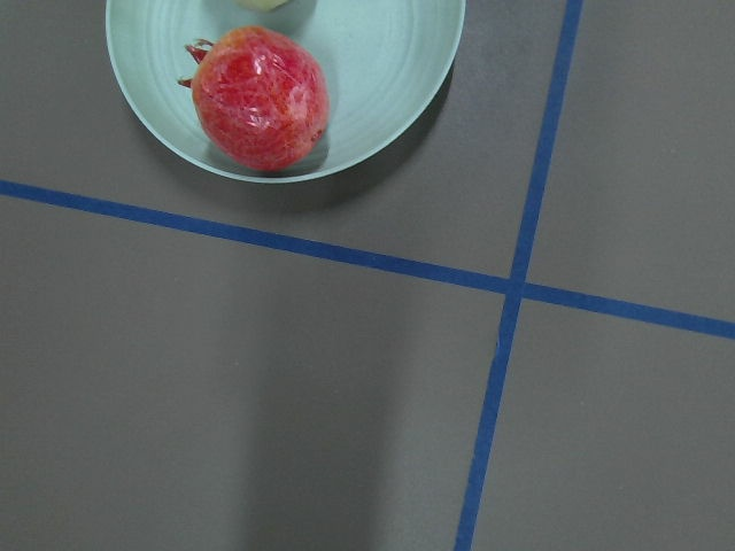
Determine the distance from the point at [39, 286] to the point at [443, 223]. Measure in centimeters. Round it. I'd say 28 cm.
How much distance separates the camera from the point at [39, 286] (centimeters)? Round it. Estimated at 37 cm.
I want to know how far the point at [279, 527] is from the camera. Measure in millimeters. It's 347 mm away.
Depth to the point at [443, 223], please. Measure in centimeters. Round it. Looks like 35 cm.
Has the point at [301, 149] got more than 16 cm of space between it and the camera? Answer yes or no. Yes.
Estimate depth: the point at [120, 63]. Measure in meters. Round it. 0.34 m or so.
